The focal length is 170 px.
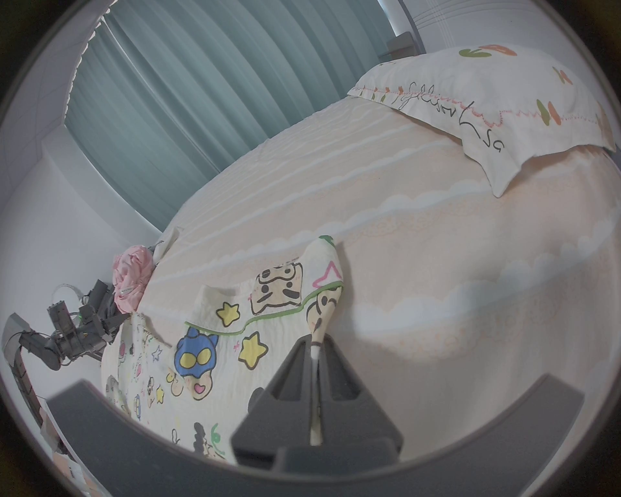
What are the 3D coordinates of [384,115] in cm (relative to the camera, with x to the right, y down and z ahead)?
(13.5, -24.5, 24.1)

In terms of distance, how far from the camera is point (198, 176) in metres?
1.314

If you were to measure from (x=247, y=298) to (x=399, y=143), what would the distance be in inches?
9.22

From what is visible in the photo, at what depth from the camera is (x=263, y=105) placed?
90.0 centimetres

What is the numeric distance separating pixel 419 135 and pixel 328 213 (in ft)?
0.511

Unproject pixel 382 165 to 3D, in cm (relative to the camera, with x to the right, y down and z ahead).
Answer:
(7.4, -8.6, 15.5)

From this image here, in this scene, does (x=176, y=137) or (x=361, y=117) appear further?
(x=176, y=137)

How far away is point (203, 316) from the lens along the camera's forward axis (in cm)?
11.8

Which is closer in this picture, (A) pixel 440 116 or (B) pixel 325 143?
(A) pixel 440 116

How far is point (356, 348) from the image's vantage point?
75 mm

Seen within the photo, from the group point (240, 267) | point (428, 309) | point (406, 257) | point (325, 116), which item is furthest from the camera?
point (325, 116)

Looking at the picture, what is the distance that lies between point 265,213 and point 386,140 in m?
0.187

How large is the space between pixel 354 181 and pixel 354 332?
0.456ft

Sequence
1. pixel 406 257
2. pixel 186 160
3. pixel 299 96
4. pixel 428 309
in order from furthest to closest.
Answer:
pixel 186 160
pixel 299 96
pixel 406 257
pixel 428 309

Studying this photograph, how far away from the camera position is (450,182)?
0.332ft

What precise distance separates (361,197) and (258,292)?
4.56 inches

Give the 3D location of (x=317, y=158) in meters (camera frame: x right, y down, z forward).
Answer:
(0.011, -0.146, 0.251)

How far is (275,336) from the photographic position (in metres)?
0.093

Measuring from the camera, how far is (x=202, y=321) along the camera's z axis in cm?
11.5

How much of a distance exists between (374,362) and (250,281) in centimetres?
12.0

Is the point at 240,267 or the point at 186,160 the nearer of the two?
the point at 240,267

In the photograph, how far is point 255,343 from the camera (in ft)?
0.320

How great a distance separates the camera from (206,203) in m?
0.555
